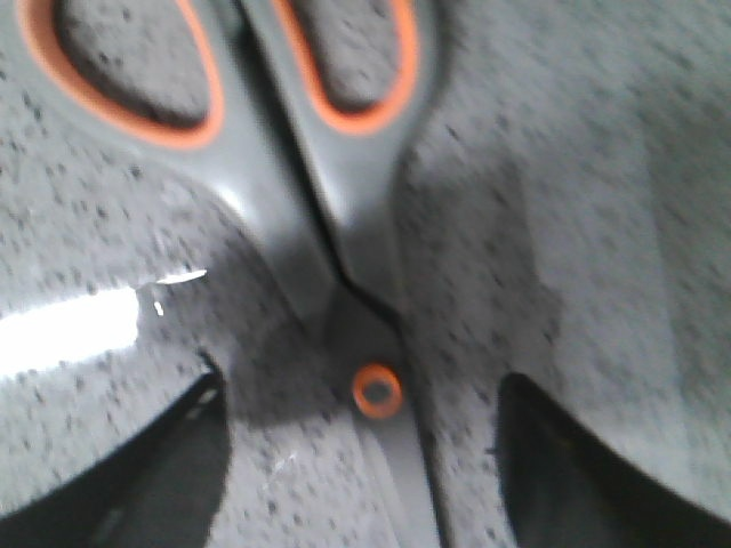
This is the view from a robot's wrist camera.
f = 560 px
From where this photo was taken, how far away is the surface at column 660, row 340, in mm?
Approx. 134 mm
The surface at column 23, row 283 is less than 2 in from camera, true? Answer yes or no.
No
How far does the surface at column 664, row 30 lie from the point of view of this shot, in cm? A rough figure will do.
Approx. 12 cm
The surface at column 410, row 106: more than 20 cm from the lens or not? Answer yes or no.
No
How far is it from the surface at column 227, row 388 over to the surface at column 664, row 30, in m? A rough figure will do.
Approx. 0.13 m
